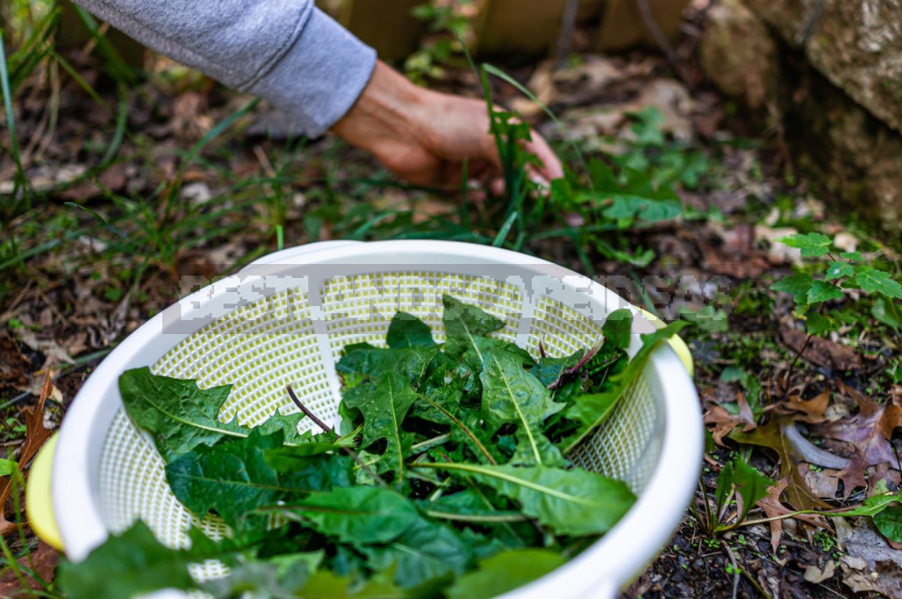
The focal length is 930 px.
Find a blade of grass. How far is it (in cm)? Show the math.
Pixel: (544, 109)
Edge pixels: (487, 63), (592, 188)
Apparent span = sqrt((592 - 487)^2 + (188 - 63)^2) = 163 px
Physical span ≈ 13.6 cm
Distance from the camera = focal length * physical span / apparent span = 930 * 13.6 / 163 = 77.6 cm
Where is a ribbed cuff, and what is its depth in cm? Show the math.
Pixel: (318, 74)
Edge pixels: (288, 114), (351, 34)
Apparent span = sqrt((351 - 288)^2 + (114 - 34)^2) = 102 px
Physical span ≈ 8.3 cm
Distance from the camera = focal length * physical span / apparent span = 930 * 8.3 / 102 = 75.7 cm
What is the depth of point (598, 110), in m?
1.03
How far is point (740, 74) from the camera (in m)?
1.00
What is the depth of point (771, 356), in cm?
73.4
